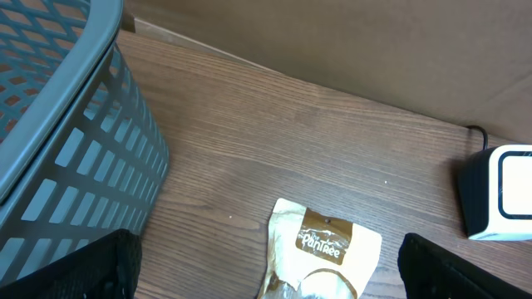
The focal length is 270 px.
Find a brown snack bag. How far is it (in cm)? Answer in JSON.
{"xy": [324, 249], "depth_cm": 35.6}
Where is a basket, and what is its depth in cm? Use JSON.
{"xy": [84, 149], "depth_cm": 18.7}
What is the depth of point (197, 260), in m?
0.37
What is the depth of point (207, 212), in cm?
39.5
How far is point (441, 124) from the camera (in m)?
0.45
